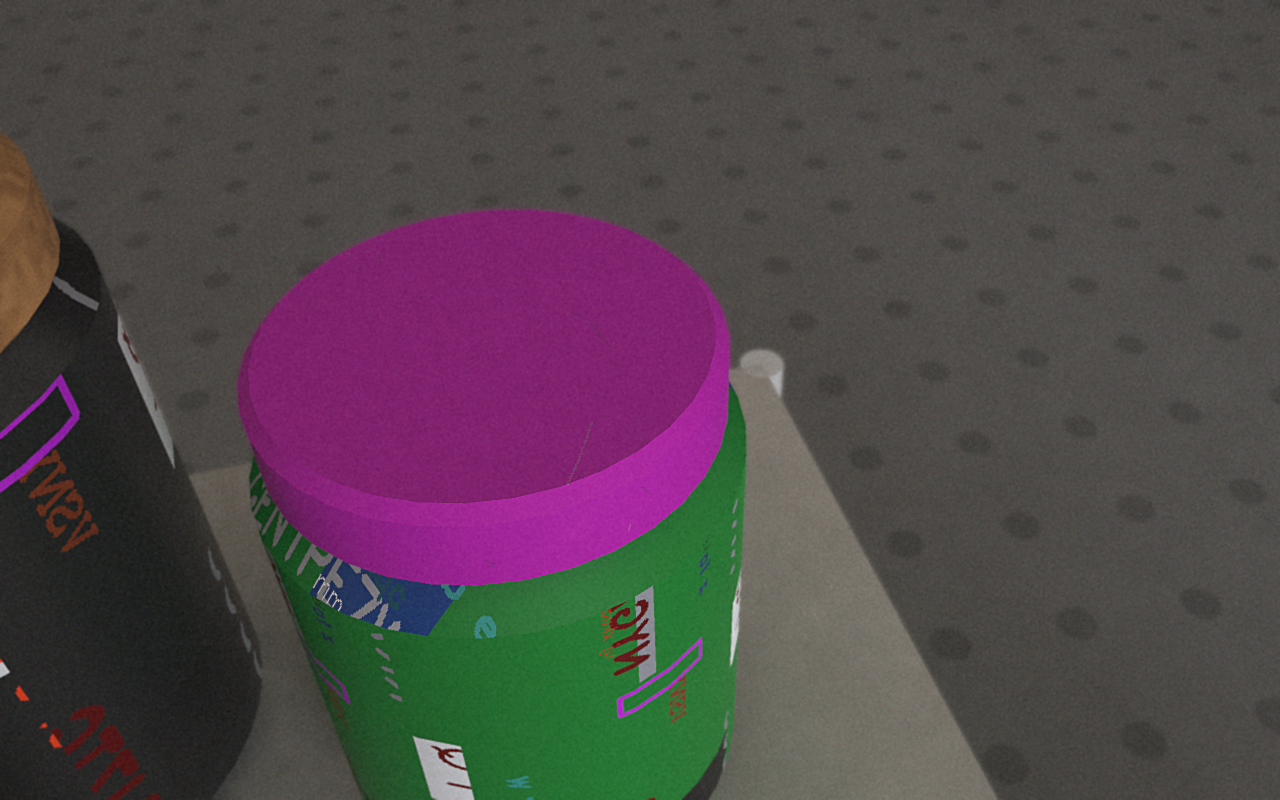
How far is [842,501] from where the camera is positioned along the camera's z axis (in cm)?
56.3

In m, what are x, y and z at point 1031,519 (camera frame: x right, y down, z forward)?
(0.194, 0.059, 0.551)

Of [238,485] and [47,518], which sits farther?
[238,485]

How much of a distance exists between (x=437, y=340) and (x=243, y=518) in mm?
136

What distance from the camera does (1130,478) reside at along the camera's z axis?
0.57 meters

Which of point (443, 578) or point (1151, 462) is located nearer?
point (443, 578)

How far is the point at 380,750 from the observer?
0.17 meters

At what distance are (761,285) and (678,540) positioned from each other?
564 mm

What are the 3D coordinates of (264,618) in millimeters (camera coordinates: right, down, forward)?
(-83, 48, 246)

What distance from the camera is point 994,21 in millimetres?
987

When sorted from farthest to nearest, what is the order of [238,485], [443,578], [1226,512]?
[1226,512], [238,485], [443,578]

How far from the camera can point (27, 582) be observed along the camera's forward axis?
156 mm

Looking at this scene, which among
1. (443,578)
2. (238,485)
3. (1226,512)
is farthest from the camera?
(1226,512)

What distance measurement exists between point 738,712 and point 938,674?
288 millimetres

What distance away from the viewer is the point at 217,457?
0.60 m

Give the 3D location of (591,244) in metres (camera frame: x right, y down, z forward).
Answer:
(-0.008, -0.024, 0.173)

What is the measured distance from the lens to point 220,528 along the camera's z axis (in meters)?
0.27

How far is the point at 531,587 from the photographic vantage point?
14.3 cm

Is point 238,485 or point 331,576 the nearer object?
point 331,576

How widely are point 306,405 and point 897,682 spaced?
140 millimetres

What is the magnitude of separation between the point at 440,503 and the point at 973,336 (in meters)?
0.57

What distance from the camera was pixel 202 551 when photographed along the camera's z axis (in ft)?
0.65

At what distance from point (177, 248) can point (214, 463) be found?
225 mm
